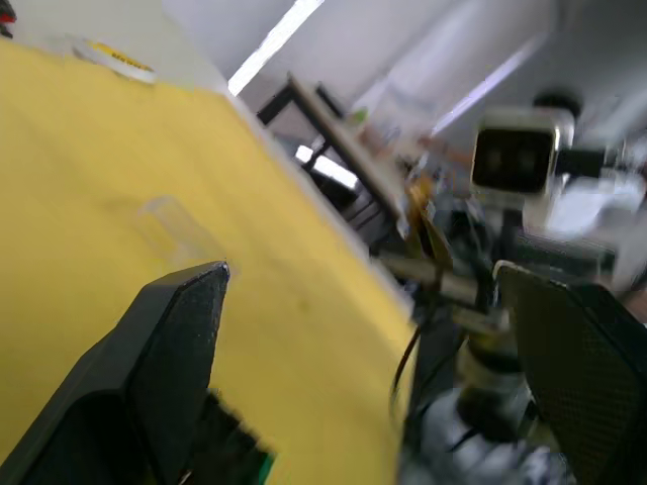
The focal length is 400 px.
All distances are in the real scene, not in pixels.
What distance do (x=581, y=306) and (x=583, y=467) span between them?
1.12 inches

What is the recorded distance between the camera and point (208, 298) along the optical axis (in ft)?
0.295

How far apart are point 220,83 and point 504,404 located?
0.708 meters

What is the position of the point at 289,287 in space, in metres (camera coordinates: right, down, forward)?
(-0.029, 0.052, 0.422)

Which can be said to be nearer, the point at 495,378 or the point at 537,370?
the point at 537,370

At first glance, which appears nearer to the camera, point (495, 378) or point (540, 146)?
point (540, 146)

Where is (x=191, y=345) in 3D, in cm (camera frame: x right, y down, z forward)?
(-2.5, 2.1, 7.8)

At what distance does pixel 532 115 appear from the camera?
21.0 centimetres

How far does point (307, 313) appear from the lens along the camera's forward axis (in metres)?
0.417

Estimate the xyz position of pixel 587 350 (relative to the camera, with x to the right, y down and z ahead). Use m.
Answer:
(0.047, 0.019, 0.066)

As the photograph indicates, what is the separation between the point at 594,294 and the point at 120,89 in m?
0.481

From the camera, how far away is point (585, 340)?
6.7 centimetres

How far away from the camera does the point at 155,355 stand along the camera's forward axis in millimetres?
62

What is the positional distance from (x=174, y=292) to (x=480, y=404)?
361mm

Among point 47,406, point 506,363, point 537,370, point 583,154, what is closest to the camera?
point 47,406

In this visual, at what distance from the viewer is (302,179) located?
72.8 cm

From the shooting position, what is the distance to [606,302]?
6.9cm

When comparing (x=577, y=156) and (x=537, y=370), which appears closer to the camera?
(x=537, y=370)

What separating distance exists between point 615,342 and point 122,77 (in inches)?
20.26

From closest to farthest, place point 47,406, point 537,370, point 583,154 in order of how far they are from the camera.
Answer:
point 47,406 < point 537,370 < point 583,154

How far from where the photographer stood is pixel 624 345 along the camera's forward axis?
0.060m

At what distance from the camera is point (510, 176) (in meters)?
0.214

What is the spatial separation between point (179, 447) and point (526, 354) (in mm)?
76
